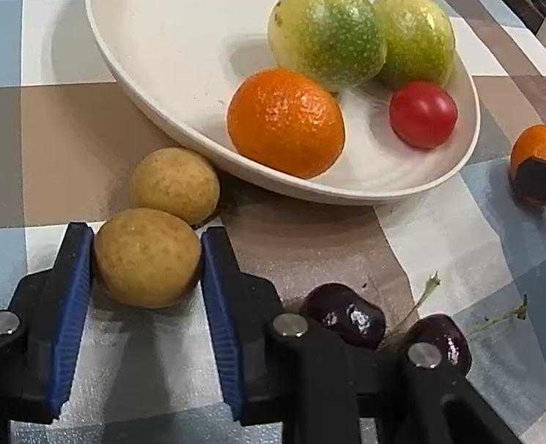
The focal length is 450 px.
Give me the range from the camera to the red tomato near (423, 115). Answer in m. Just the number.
0.208
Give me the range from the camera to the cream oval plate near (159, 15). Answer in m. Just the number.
0.219
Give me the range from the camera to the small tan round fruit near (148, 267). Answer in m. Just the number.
0.114
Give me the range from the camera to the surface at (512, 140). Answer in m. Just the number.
0.281
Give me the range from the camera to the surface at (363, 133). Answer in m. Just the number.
0.224
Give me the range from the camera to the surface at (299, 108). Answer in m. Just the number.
0.157
